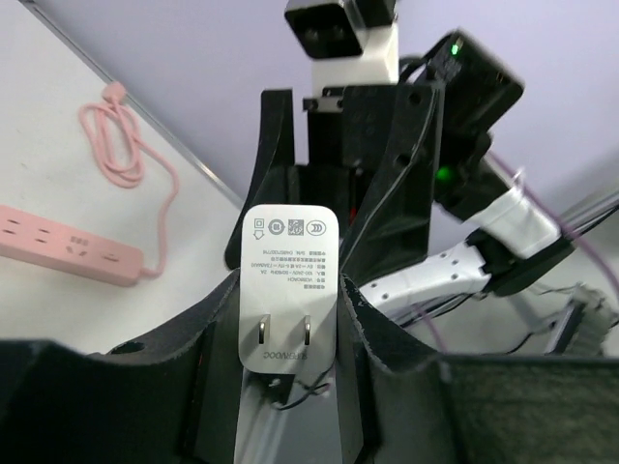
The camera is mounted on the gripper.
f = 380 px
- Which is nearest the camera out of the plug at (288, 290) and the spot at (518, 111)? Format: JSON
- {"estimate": "plug at (288, 290)"}
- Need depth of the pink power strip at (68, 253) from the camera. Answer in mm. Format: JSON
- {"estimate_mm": 414}
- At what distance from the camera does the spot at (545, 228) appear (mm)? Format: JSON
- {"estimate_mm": 452}
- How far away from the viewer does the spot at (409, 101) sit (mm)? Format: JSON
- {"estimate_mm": 199}
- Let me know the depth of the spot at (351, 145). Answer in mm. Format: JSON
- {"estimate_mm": 234}
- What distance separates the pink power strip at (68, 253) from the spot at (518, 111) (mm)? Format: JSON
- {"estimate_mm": 717}
